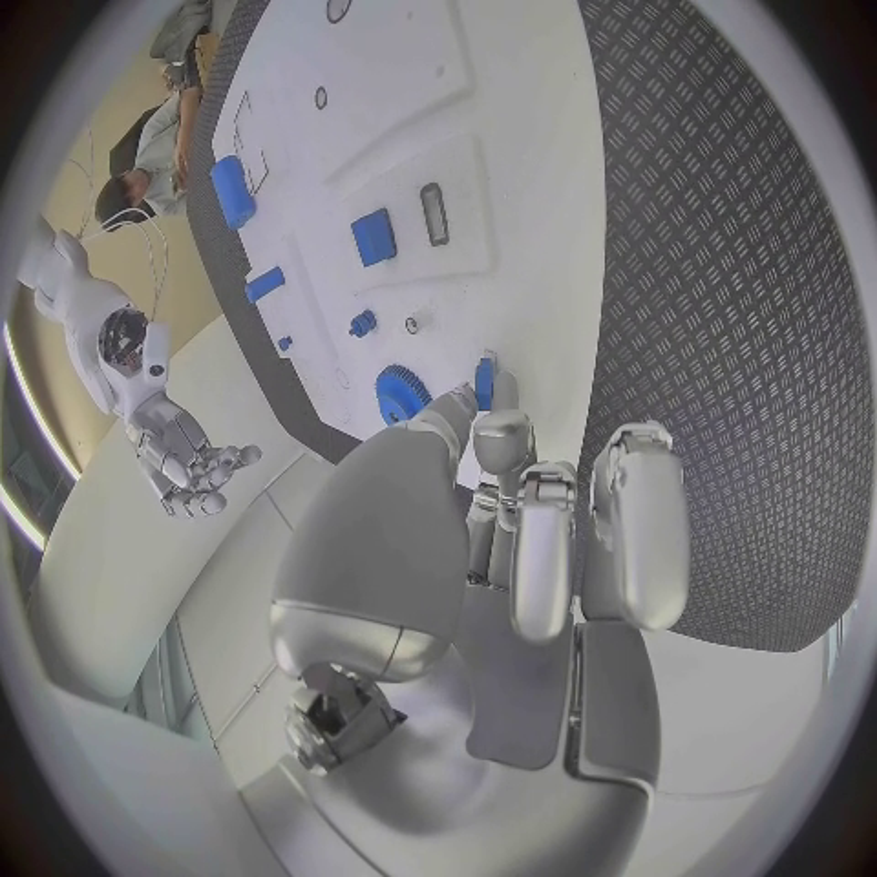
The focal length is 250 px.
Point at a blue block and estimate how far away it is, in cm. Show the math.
Position in the image: (373, 232)
Edge pixels: (368, 215), (382, 260)
Span in the image = √((382 − 368)² + (260 − 215)²) = 47 px
True span ≈ 2.2 cm
Depth = focal length × true span ÷ span in the image = 250 × 2.2 ÷ 47 = 11.7 cm
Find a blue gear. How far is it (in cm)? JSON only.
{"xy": [401, 391], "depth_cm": 19.0}
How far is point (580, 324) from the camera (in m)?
0.102
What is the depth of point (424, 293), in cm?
14.0
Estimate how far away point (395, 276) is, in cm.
13.8
